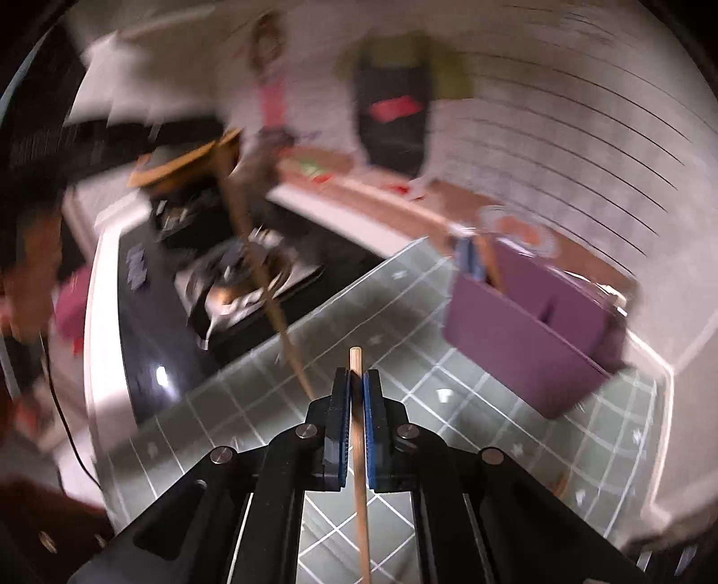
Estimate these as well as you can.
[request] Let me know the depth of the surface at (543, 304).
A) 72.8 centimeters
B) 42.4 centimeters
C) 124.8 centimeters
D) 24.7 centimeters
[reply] D) 24.7 centimeters
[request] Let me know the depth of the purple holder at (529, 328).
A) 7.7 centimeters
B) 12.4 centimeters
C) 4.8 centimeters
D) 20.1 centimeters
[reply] D) 20.1 centimeters
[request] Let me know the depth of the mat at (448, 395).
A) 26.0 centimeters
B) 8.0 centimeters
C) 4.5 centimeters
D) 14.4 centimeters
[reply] A) 26.0 centimeters
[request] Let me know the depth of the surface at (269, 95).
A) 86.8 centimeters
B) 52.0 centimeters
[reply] B) 52.0 centimeters
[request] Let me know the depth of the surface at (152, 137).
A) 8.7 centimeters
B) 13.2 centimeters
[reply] A) 8.7 centimeters
